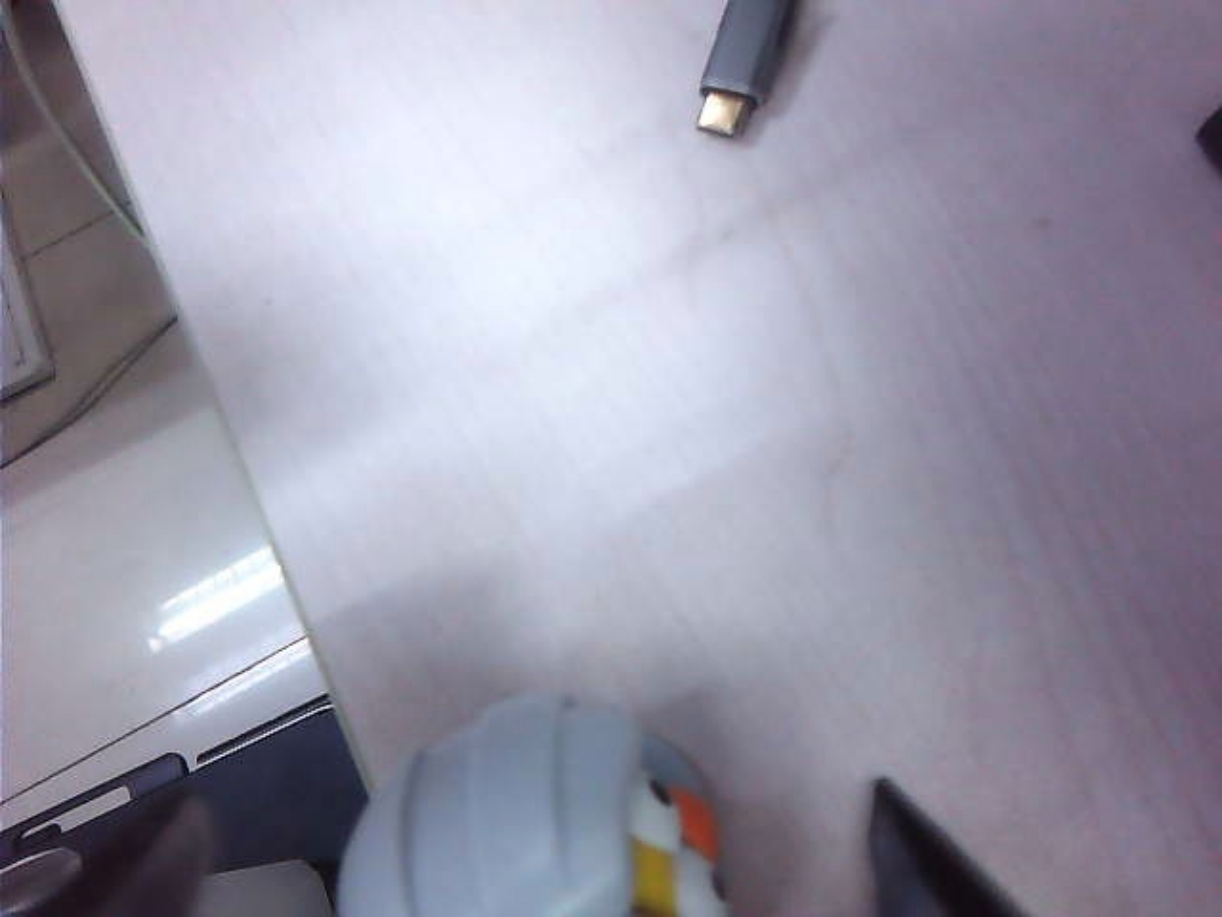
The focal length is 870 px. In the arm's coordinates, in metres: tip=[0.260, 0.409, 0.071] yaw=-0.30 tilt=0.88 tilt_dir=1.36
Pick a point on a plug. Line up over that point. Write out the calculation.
Plug: at (734, 77)
Spot straight below the gripper: (540, 793)
Gap right in the picture ≈ 0.023 m
Gap up in the picture ≈ 0.120 m
Picture right, in the arm's axes = (cos(yaw), sin(yaw)) = (cos(-0.30), sin(-0.30)) = (0.955, -0.296)
Picture up, in the arm's axes = (-sin(yaw), cos(yaw)) = (0.296, 0.955)
Move = gap right · picture right + gap up · picture up = 0.023 · (0.955, -0.296) + 0.120 · (0.296, 0.955) = (0.057, 0.108) m
New position = tip + move = (0.260, 0.409) + (0.057, 0.108) = (0.317, 0.517) m
Distance to move = √(0.057² + 0.108²) = 0.122 m
Lined up to begin with (within 0.02 m)? 0.122 ≥ 0.02, so no
